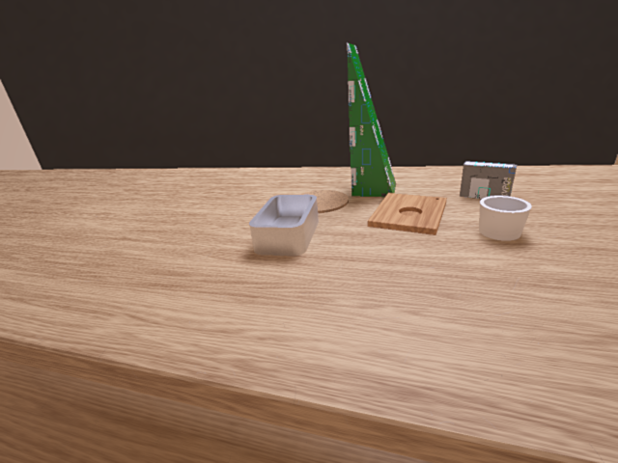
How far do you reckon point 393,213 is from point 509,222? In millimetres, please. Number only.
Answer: 126
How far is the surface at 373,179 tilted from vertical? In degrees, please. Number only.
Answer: 0
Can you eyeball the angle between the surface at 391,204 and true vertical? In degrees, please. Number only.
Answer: 90
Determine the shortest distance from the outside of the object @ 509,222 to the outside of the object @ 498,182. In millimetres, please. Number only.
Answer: 72
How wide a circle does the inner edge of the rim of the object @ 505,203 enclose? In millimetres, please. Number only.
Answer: 41
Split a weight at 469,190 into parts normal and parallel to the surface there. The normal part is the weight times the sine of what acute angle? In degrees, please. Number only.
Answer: 0
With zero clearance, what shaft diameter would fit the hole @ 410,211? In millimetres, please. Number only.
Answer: 29
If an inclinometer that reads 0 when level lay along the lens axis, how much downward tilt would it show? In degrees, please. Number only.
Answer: 26
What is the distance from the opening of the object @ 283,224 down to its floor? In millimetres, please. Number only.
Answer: 29
